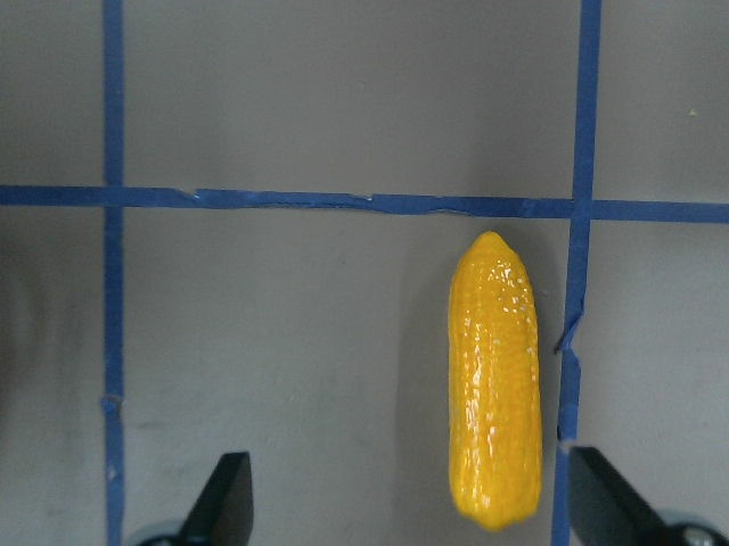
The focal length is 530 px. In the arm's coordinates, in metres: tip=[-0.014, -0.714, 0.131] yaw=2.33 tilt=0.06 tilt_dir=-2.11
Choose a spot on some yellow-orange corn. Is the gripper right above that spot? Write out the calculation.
Yellow-orange corn: at (492, 317)
Where the gripper would land: (395, 379)
Gap right in the picture ≈ 0.043 m
Gap up in the picture ≈ 0.035 m
Picture right, in the arm's axes = (cos(yaw), sin(yaw)) = (cos(2.33), sin(2.33)) = (-0.688, 0.725)
Picture up, in the arm's axes = (-sin(yaw), cos(yaw)) = (-0.725, -0.688)
Move = gap right × picture right + gap up × picture up = 0.043 × (-0.688, 0.725) + 0.035 × (-0.725, -0.688) = (-0.055, 0.007) m
New position = tip + move = (-0.014, -0.714) + (-0.055, 0.007) = (-0.069, -0.707) m
Distance to move = √((-0.055)² + 0.007²) = 0.055 m
Lined up (within 0.02 m)? 0.055 ≥ 0.02, so no
